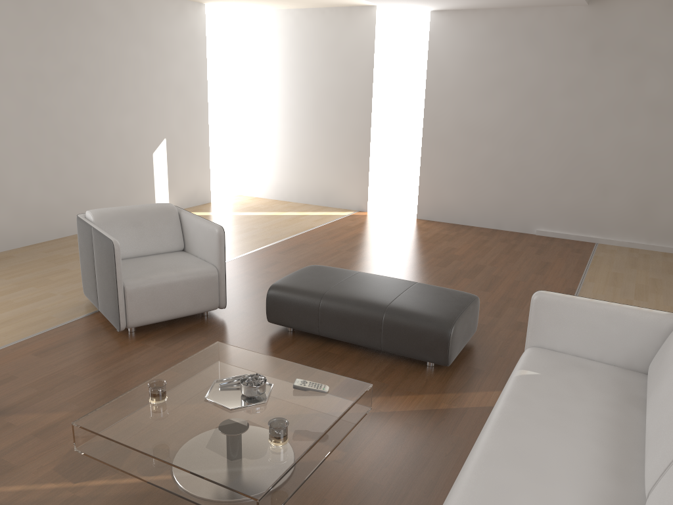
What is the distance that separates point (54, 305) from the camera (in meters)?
4.30

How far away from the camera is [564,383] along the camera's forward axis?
2.57 meters

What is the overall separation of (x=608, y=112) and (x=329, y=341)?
436cm

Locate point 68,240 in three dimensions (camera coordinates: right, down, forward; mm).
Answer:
(-2773, -119, 6020)

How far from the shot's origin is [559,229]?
22.2 feet

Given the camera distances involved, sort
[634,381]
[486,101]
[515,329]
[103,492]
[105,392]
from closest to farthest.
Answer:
[103,492] < [634,381] < [105,392] < [515,329] < [486,101]

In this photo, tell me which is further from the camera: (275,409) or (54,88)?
(54,88)

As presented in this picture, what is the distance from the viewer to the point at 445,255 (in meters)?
5.91

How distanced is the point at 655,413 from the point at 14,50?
581 centimetres

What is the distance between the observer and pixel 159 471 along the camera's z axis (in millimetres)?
2216

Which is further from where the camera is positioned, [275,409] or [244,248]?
[244,248]

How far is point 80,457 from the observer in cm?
258

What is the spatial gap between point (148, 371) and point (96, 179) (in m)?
3.74

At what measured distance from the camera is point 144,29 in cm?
669

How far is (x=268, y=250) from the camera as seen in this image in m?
5.88

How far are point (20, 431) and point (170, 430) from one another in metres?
0.98

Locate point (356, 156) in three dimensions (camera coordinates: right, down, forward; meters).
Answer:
(0.27, -1.27, 7.76)

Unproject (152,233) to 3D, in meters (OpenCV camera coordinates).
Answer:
(-1.36, -0.14, 4.32)

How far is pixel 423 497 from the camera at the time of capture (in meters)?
2.39

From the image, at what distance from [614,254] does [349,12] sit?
429cm

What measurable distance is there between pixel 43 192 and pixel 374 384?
4.31 m

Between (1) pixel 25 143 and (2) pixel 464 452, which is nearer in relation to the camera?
(2) pixel 464 452

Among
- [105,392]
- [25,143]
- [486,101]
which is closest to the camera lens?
[105,392]
